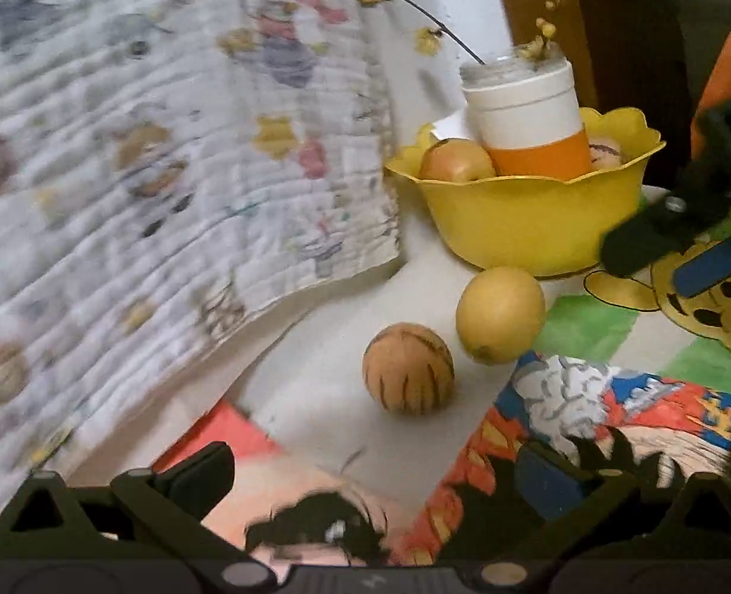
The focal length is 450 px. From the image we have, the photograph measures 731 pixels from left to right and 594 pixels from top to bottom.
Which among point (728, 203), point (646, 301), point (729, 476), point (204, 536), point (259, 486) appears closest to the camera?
point (204, 536)

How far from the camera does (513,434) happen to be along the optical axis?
0.708 feet

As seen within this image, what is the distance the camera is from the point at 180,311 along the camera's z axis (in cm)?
22.2

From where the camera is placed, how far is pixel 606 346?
245 millimetres

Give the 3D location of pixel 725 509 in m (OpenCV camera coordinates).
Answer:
(0.074, 0.041, 0.059)

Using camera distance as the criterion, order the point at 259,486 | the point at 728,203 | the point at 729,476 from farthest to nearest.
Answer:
1. the point at 259,486
2. the point at 729,476
3. the point at 728,203

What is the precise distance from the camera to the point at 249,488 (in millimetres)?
236

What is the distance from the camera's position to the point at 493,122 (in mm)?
283

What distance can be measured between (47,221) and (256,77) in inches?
5.40

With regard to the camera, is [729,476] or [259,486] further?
[259,486]

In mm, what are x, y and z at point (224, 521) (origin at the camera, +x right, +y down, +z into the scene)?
(-82, 127, 220)

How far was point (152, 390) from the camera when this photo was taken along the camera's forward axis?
212 mm

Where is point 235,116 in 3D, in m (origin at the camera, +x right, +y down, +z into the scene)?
(-0.072, -0.102, 0.224)

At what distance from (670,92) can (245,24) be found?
558 mm

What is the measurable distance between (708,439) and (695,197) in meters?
0.135

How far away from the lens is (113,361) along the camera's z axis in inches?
7.68

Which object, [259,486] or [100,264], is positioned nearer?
[100,264]

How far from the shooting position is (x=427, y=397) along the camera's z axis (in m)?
0.236

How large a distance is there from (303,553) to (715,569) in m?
0.194

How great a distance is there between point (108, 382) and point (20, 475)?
6.8 centimetres

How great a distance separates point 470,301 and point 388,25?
261 mm

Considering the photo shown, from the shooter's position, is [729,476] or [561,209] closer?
[729,476]

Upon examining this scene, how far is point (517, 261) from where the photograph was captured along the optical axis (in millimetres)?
299
